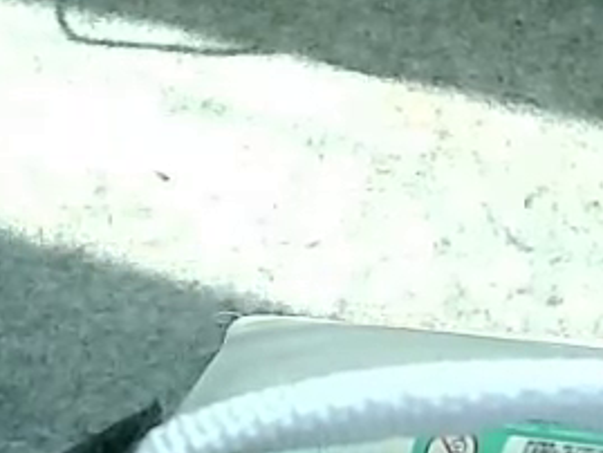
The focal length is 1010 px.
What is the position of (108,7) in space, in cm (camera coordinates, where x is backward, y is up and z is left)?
(-32.8, 7.1, 6.2)

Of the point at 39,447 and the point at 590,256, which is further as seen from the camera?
the point at 590,256

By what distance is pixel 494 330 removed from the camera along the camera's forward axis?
30.4cm

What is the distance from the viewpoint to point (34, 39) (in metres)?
0.321

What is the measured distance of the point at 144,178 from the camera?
308mm

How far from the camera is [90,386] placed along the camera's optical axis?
0.284 metres

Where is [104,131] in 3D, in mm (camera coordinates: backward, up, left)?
(-313, 30, 61)

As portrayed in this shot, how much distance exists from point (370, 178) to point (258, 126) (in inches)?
1.51

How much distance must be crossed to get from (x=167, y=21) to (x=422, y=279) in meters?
0.116

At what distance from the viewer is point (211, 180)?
12.22 inches

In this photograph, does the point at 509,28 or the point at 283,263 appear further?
the point at 509,28

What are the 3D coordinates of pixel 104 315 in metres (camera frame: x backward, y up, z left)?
(-0.292, -0.026, 0.058)

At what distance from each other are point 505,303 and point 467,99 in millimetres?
67

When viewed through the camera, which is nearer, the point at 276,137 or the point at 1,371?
the point at 1,371

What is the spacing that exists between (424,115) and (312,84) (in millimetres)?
36

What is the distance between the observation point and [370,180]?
0.316 m

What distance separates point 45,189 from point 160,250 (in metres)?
0.040

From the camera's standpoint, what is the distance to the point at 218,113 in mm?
319

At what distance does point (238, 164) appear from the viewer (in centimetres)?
31.4

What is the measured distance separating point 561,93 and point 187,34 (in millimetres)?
120

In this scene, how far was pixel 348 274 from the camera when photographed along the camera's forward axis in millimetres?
305
